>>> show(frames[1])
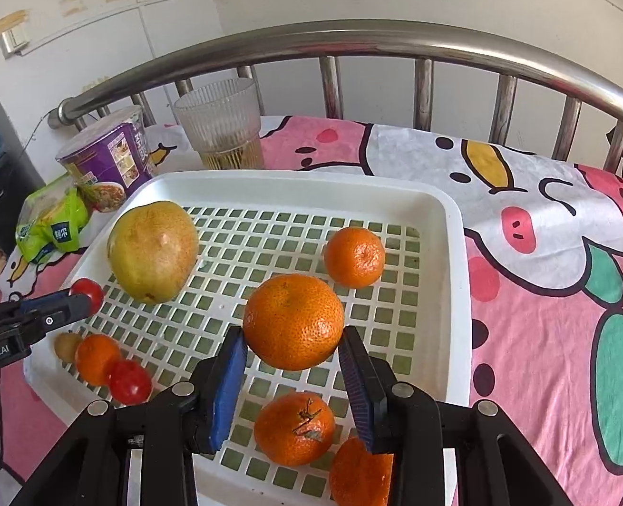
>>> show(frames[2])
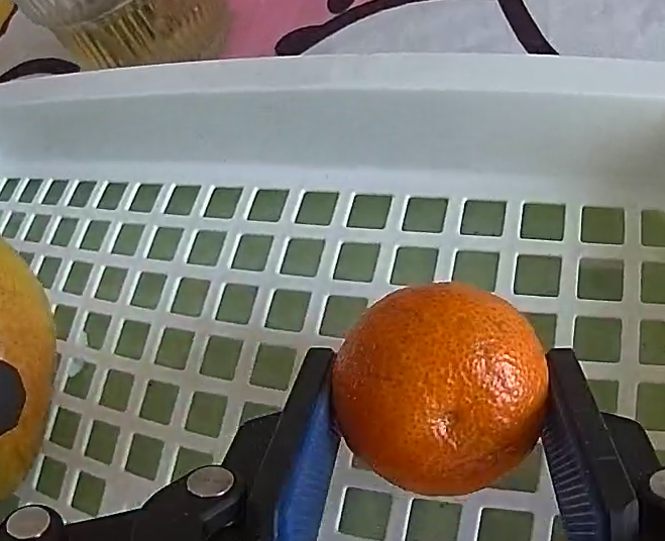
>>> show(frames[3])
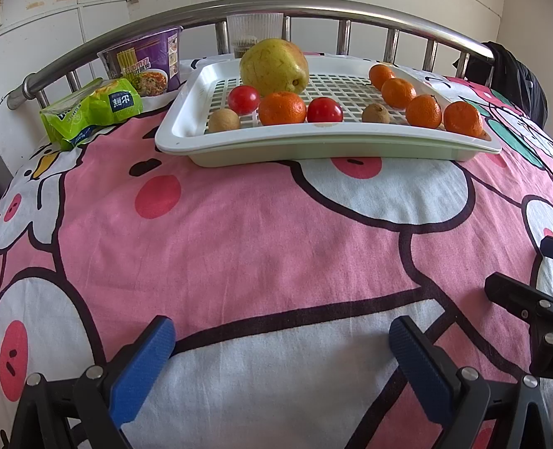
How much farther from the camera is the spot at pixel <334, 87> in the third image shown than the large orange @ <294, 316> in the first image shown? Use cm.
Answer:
17.8
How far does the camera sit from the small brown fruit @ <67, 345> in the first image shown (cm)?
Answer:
15.6
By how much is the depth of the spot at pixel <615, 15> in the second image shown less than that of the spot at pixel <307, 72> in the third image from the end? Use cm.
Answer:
108.0
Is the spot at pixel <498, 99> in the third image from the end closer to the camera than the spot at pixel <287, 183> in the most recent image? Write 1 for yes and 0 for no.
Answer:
0
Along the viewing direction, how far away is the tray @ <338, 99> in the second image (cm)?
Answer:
16.1
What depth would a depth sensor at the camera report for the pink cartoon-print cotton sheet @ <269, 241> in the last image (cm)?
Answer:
14.0
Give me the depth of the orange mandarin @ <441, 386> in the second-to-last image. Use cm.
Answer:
9.8
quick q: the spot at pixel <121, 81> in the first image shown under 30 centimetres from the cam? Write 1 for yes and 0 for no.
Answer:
0
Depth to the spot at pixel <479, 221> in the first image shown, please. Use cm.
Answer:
23.2
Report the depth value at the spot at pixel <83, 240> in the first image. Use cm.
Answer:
26.5
